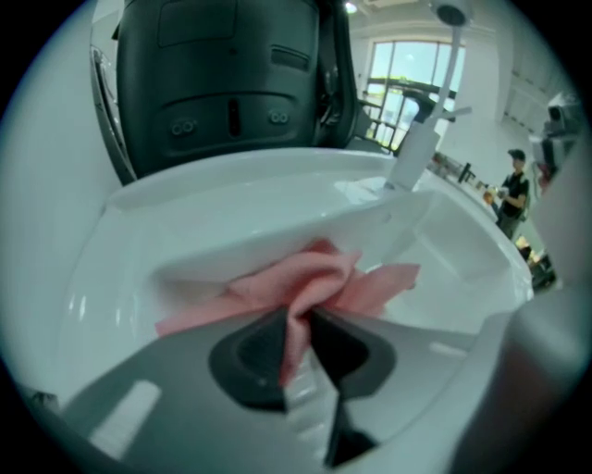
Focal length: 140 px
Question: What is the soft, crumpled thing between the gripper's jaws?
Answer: A pink cloth

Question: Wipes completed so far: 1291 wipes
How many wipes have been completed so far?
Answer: So far, 1291 wipes have been completed.

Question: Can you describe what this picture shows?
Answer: A gripper holds a pink cloth over a white basin in a bright room with a large window, with a person standing in the background.

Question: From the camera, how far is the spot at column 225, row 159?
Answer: ~12.6 centimetres

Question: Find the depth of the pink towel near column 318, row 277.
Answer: ~10.8 centimetres

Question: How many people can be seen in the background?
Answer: There is one person in the background.

